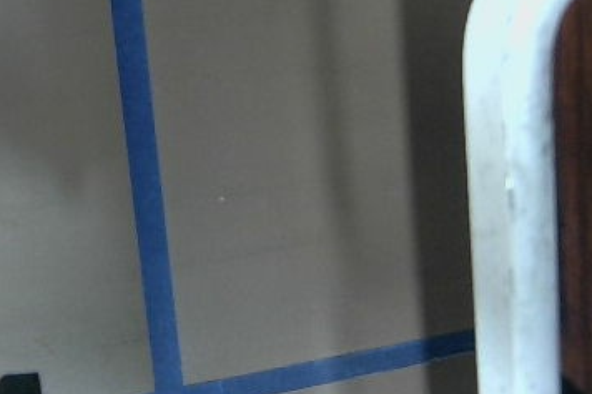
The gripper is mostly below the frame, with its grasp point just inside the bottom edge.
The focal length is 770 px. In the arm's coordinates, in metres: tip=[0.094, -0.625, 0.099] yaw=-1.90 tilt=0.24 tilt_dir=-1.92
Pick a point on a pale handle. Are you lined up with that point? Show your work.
Pale handle: pixel (508, 205)
Where the gripper would land: (179, 247)
Offset right in the image ≈ 0.034 m
Offset up in the image ≈ 0.043 m
Image right, in the arm's axes = (cos(yaw), sin(yaw)) = (cos(-1.90), sin(-1.90)) = (-0.323, -0.946)
Image up, in the arm's axes = (-sin(yaw), cos(yaw)) = (0.946, -0.323)
Move = offset right × image right + offset up × image up = 0.034 × (-0.323, -0.946) + 0.043 × (0.946, -0.323) = (0.030, -0.046) m
Target = tip + move = (0.094, -0.625) + (0.030, -0.046) = (0.124, -0.671) m
Distance to move = √(0.030² + (-0.046)²) = 0.055 m
Lined up (within 0.02 m)? 0.055 ≥ 0.02, so no
